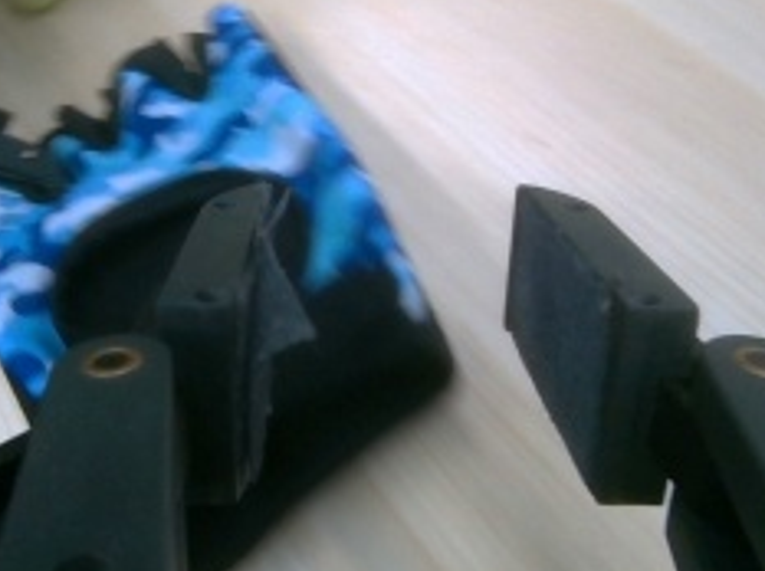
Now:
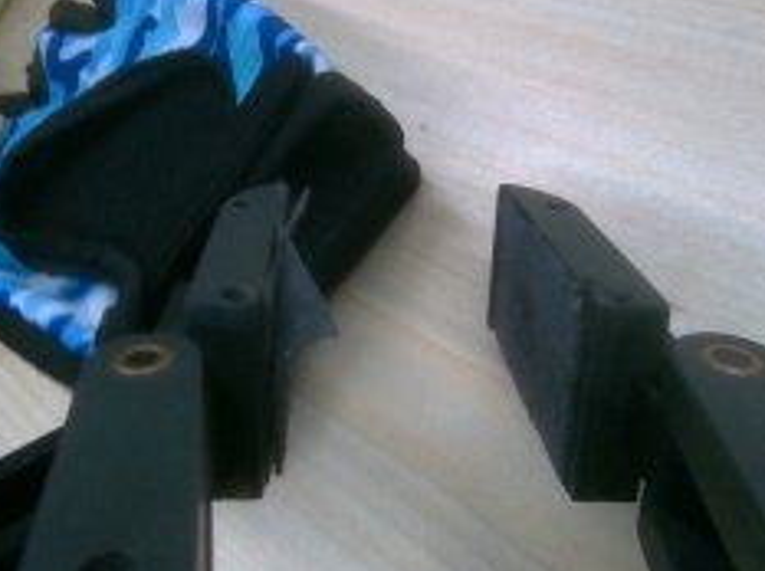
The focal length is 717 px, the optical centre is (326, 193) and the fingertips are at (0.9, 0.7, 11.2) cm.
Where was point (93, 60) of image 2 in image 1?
[176, 129]
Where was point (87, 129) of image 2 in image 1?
[155, 224]
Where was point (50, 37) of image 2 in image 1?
[138, 83]
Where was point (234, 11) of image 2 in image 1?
[329, 165]
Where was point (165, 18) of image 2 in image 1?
[261, 127]
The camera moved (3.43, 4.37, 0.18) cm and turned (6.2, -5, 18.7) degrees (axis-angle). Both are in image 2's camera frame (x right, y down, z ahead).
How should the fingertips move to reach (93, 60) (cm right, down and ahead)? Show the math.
Match in image 1: (176, 129)
Lens distortion: small
Without the rotation = (176, 129) rotated by (-6.2, 5, -18.7) degrees = (239, 246)
Parallax in y = 246 - 60 = 186 px
Pixels from centre = 246 - 193 = 53 px
Depth = (focal length * move down - pixels from centre * move ahead) / parallax = (717 * 4.37 - 53 * 0.18) / 186 = (3133.29 - 9.54) / 186 = 3123.75 / 186 = 16.8 cm
Right of the camera = (x - centre x) * depth / focal length = (93 - 326) * 16.8 / 717 = -5.5 cm
Down from the camera = (y - centre y) * depth / focal length = (60 - 193) * 16.8 / 717 = -3.1 cm
From the fingertips = (right, down, depth) - fingertips = (-5.5, -3.1, 16.8) - (0.9, 0.7, 11.2) = (-6.4, -3.8, 5.6) cm
Between the fingers? no
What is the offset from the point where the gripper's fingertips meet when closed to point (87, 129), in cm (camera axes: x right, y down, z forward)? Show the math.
Match in image 1: (155, 224)
Lens distortion: small
Without the rotation = (155, 224) rotated by (-6.2, 5, -18.7) degrees = (248, 343)
Parallax in y = 343 - 129 = 214 px
Pixels from centre = 343 - 193 = 150 px
Depth = (focal length * move down - pixels from centre * move ahead) / parallax = (717 * 4.37 - 150 * 0.18) / 214 = (3133.29 - 27) / 214 = 3106.29 / 214 = 14.5 cm
Right of the camera = (x - centre x) * depth / focal length = (87 - 326) * 14.5 / 717 = -4.8 cm
Down from the camera = (y - centre y) * depth / focal length = (129 - 193) * 14.5 / 717 = -1.3 cm
From the fingertips = (right, down, depth) - fingertips = (-4.8, -1.3, 14.5) - (0.9, 0.7, 11.2) = (-5.7, -2.0, 3.3) cm
Between the fingers? no
